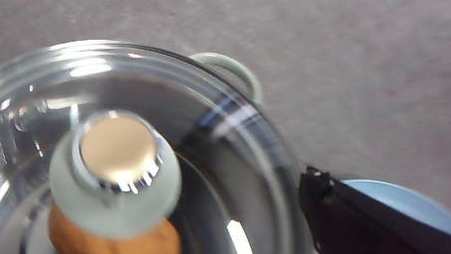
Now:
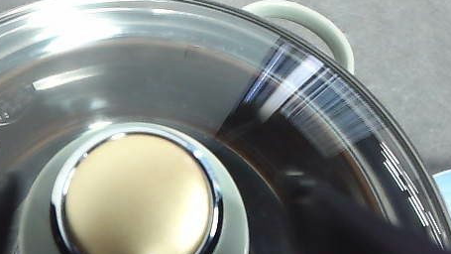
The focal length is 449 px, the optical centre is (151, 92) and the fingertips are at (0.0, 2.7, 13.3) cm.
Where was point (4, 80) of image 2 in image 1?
[29, 98]
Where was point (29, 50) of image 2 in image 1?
[47, 78]
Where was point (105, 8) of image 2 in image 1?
[98, 52]
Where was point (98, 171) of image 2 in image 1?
[97, 133]
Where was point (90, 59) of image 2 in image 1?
[87, 85]
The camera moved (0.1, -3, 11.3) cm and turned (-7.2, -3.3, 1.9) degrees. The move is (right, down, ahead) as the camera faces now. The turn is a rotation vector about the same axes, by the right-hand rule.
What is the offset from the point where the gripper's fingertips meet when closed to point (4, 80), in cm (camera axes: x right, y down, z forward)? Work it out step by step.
Same point in image 1: (29, 98)
Lens distortion: small
Corrected for the turn = (29, 98) rotated by (7.2, 3.3, -1.9) degrees = (55, 45)
Parallax in x = 55 - 4 = 51 px
Pixels from centre = 55 - 151 = -96 px
Depth = (focal length * move right - pixels from centre * move ahead) / parallax = (449 * 0.1 - (-96) * 11.3) / 51 = (44.9 - (-1084.8)) / 51 = 1129.7 / 51 = 22.2 cm
Right of the camera = (x - centre x) * depth / focal length = (4 - 151) * 22.2 / 449 = -7.3 cm
Down from the camera = (y - centre y) * depth / focal length = (80 - 92) * 22.2 / 449 = -0.6 cm
Offset = (right, down, depth) - fingertips = (-7.3, -0.6, 22.2) - (0.0, 2.7, 13.3) = (-7.3, -3.3, 8.9) cm
Would the fingertips close on that exact spot? no
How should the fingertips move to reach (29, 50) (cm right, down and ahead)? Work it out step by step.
Same point in image 1: (47, 78)
Lens distortion: small
Corrected for the turn = (47, 78) rotated by (7.2, 3.3, -1.9) degrees = (72, 25)
Parallax in x = 72 - 29 = 43 px
Pixels from centre = 72 - 151 = -79 px
Depth = (focal length * move right - pixels from centre * move ahead) / parallax = (449 * 0.1 - (-79) * 11.3) / 43 = (44.9 - (-892.7)) / 43 = 937.6 / 43 = 21.8 cm
Right of the camera = (x - centre x) * depth / focal length = (29 - 151) * 21.8 / 449 = -5.9 cm
Down from the camera = (y - centre y) * depth / focal length = (50 - 92) * 21.8 / 449 = -2.0 cm
Offset = (right, down, depth) - fingertips = (-5.9, -2.0, 21.8) - (0.0, 2.7, 13.3) = (-5.9, -4.7, 8.5) cm
Would the fingertips close on that exact spot? no
